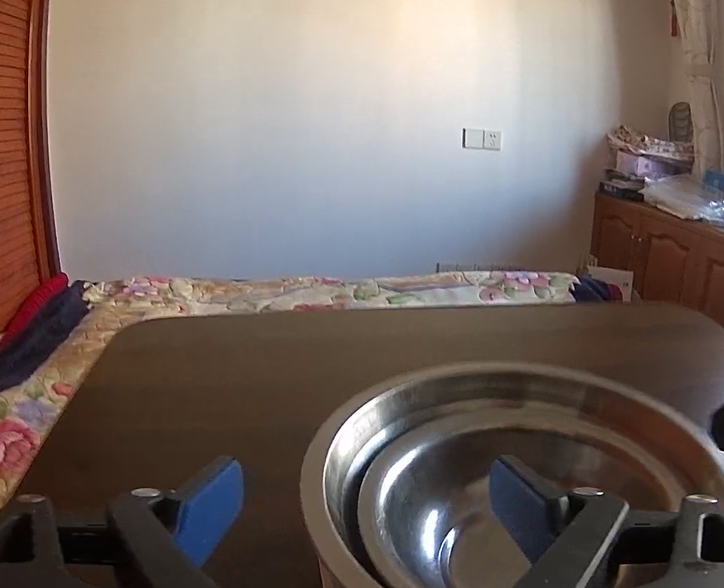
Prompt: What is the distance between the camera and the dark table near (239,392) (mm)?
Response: That's 363 mm.

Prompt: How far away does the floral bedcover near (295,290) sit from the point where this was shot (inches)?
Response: I'd say 54.1 in.

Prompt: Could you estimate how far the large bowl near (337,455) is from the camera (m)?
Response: Approximately 0.180 m.

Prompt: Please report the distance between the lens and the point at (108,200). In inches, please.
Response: The depth is 77.4 in.

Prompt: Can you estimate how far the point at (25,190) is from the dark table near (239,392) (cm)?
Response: I'd say 98.7 cm.

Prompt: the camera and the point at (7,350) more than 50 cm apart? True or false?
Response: true

